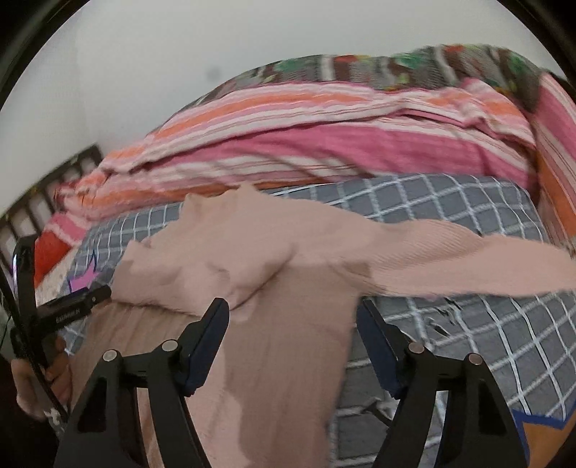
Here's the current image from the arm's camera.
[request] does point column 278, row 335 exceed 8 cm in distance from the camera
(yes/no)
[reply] Yes.
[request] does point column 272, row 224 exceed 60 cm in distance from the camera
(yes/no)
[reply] No.
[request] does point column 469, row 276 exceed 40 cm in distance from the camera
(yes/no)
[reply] No.
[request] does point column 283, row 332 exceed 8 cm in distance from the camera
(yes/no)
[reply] Yes.
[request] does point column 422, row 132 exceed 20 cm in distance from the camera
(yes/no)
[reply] Yes.
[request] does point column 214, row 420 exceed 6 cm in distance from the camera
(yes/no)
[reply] Yes.
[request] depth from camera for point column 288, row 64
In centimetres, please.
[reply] Around 38.5 cm.
